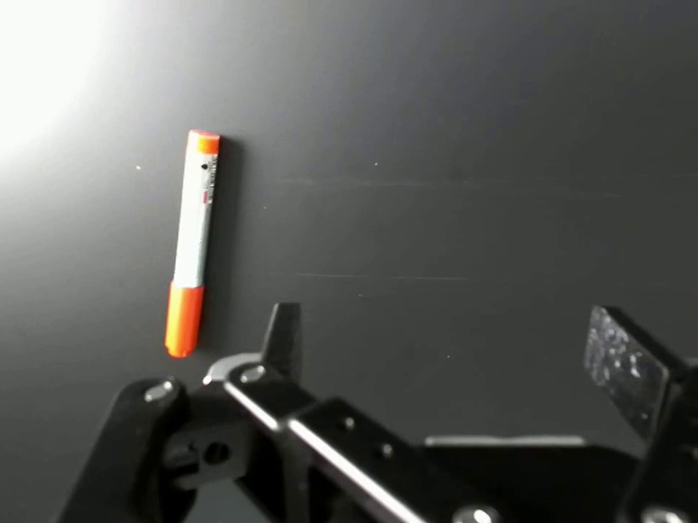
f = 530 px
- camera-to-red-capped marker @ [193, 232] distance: 317mm
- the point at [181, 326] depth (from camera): 336mm
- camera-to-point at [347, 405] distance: 97mm
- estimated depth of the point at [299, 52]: 288mm
